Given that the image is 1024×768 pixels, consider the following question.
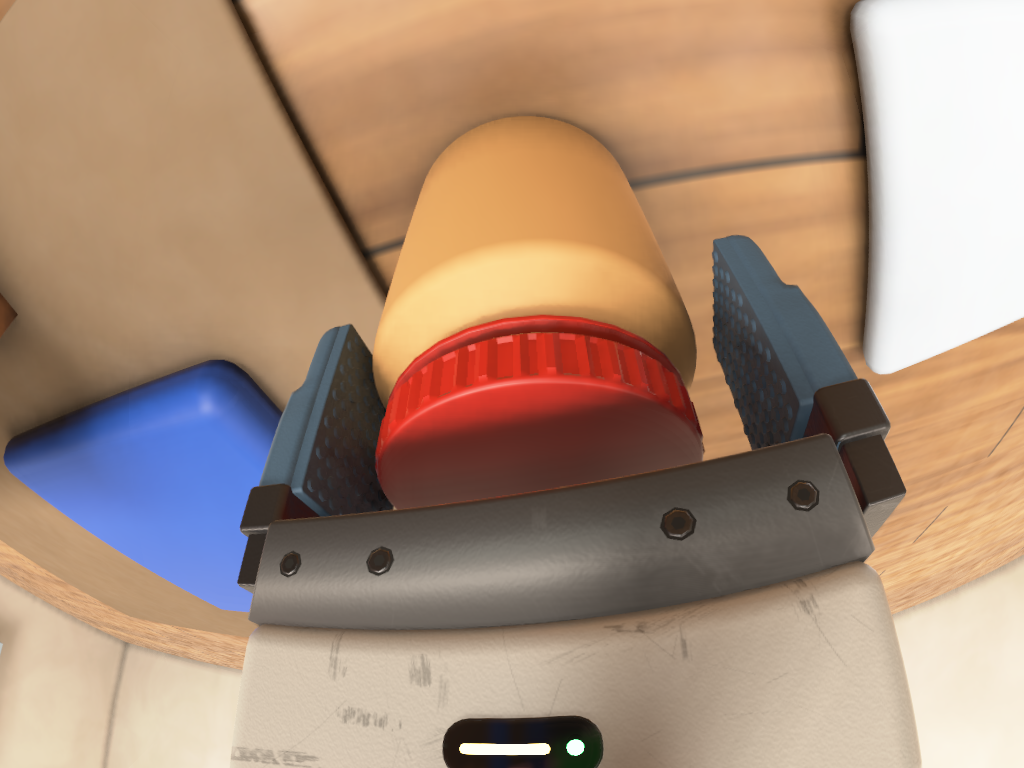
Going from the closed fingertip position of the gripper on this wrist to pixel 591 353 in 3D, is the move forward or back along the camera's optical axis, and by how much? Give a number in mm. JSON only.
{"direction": "back", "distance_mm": 43}

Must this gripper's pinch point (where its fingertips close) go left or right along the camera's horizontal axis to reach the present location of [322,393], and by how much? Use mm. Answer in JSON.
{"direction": "left", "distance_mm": 53}

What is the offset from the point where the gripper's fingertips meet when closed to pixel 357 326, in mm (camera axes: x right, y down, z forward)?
(-84, -14, 100)

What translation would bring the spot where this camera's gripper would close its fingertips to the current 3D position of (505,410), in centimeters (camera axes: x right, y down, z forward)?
(-0.9, 1.9, -4.3)

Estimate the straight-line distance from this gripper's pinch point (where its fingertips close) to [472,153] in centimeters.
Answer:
6.4

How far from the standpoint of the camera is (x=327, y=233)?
191 millimetres

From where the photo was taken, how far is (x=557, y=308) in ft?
0.317

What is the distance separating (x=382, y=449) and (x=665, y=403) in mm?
57

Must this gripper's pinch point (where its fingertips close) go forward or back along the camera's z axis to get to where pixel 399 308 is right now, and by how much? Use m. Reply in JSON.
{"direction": "back", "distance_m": 0.023}

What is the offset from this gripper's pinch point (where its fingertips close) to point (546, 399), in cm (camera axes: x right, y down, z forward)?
(-0.2, 1.7, -4.5)

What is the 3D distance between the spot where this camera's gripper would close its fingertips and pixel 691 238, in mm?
118

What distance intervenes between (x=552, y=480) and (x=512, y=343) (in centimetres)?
3.4

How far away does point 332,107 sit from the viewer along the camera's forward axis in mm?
159

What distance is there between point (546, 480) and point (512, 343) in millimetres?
34

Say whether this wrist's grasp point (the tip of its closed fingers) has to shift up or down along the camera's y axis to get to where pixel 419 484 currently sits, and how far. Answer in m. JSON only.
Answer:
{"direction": "down", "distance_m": 0.036}

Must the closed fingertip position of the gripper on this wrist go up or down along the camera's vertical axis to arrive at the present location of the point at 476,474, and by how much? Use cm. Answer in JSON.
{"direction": "down", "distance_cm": 3.3}

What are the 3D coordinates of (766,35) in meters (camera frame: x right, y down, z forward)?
(0.096, -0.132, 0.134)

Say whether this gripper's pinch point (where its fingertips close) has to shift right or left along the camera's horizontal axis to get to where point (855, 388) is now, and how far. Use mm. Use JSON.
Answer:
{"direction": "right", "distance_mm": 50}

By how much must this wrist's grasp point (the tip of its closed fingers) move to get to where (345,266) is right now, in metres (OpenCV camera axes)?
(-0.082, -0.038, 0.074)

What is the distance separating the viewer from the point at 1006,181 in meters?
0.132
